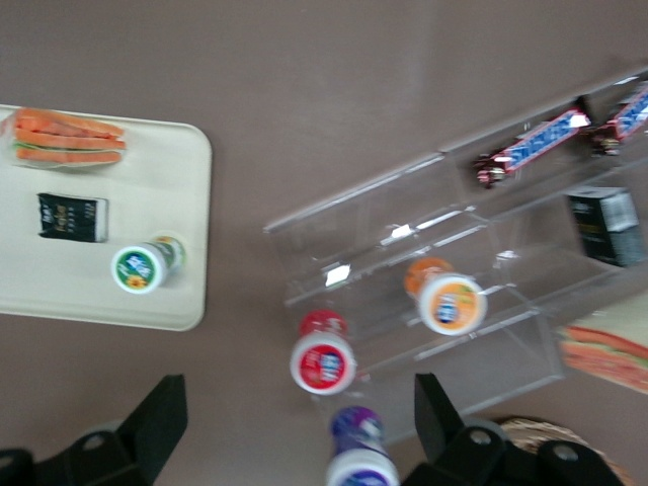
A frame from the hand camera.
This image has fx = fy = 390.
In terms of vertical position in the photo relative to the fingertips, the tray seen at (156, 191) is further up.
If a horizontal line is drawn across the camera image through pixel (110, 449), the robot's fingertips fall above it.
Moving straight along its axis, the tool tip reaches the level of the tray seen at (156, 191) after 0.350 m.
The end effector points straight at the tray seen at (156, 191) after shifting 0.210 m left and 0.075 m up.
